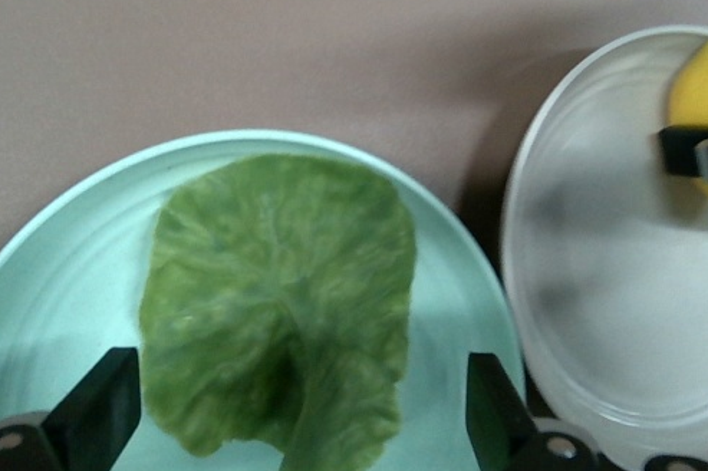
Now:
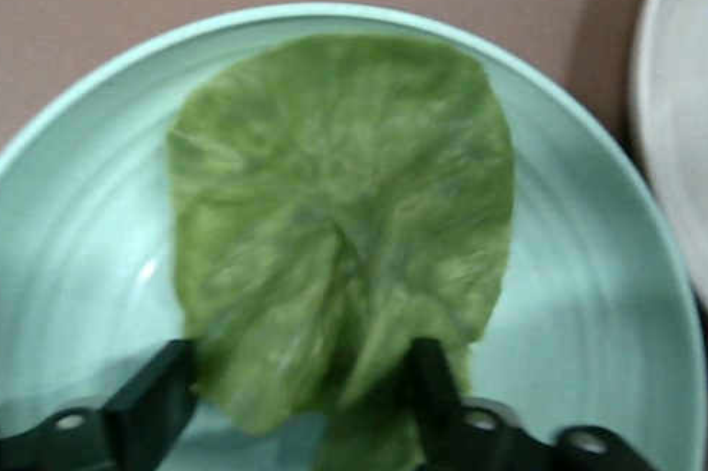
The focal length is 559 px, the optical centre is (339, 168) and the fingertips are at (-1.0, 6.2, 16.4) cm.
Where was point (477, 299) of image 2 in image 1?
[393, 349]
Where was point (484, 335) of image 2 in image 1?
[404, 375]
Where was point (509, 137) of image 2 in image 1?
[412, 233]
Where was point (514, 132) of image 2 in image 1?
[416, 230]
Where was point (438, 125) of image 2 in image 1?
[359, 224]
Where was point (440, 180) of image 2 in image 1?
[360, 266]
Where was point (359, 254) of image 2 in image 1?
[297, 323]
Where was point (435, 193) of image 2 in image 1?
[356, 276]
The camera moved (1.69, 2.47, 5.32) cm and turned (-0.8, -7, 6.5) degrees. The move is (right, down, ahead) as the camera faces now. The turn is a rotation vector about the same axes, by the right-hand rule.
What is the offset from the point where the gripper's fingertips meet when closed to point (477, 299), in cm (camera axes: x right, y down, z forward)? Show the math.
In image 1: (393, 349)
Lens distortion: small
Corrected for the turn = (393, 349) rotated by (0.8, 7, -6.5) degrees = (483, 333)
Shift in y = 333 - 299 = 34 px
Pixels from centre = 333 - 168 = 165 px
Depth = (focal length × move down - pixels from centre × move ahead) / shift = (559 × 2.47 - 165 × 5.32) / 34 = (1380.73 - 877.8) / 34 = 502.93 / 34 = 14.8 cm
Right of the camera = (x - centre x) × depth / focal length = (477 - 339) × 14.8 / 559 = 3.7 cm
Down from the camera = (y - centre y) × depth / focal length = (299 - 168) × 14.8 / 559 = 3.5 cm
Offset = (right, down, depth) - fingertips = (3.7, 3.5, 14.8) - (-1.0, 6.2, 16.4) = (4.7, -2.7, -1.6) cm
Would closing now pinch that exact spot? no
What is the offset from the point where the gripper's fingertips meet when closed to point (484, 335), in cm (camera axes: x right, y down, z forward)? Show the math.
In image 1: (404, 375)
Lens distortion: small
Corrected for the turn = (404, 375) rotated by (0.8, 7, -6.5) degrees = (497, 358)
Shift in y = 358 - 335 = 23 px
Pixels from centre = 358 - 168 = 190 px
Depth = (focal length × move down - pixels from centre × move ahead) / shift = (559 × 2.47 - 190 × 5.32) / 23 = (1380.73 - 1010.8) / 23 = 369.93 / 23 = 16.1 cm
Right of the camera = (x - centre x) × depth / focal length = (484 - 339) × 16.1 / 559 = 4.2 cm
Down from the camera = (y - centre y) × depth / focal length = (335 - 168) × 16.1 / 559 = 4.8 cm
Offset = (right, down, depth) - fingertips = (4.2, 4.8, 16.1) - (-1.0, 6.2, 16.4) = (5.2, -1.4, -0.3) cm
Would closing now pinch that exact spot? no
